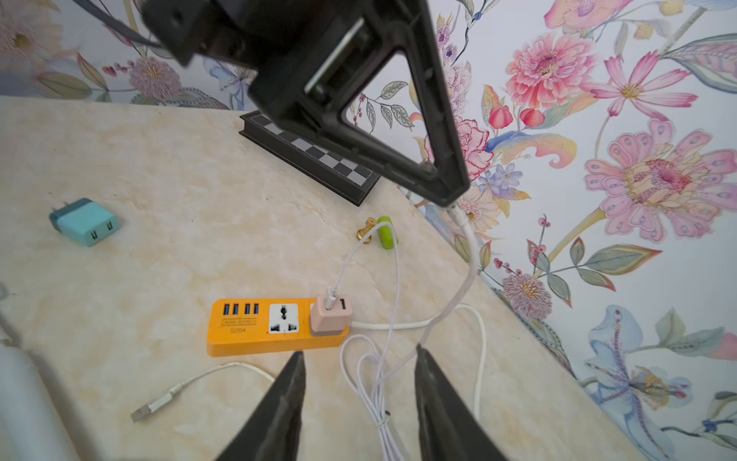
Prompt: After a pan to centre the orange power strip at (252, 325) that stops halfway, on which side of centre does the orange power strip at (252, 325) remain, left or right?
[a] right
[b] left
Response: [b]

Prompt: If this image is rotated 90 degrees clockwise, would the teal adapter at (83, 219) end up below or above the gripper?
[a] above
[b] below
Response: [a]

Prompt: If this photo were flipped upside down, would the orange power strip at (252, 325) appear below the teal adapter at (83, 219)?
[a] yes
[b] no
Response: [b]

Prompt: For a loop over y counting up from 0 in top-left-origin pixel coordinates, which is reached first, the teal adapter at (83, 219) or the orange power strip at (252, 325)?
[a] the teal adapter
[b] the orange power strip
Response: [a]

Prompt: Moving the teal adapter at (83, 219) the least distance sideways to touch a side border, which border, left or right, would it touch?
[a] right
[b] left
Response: [b]

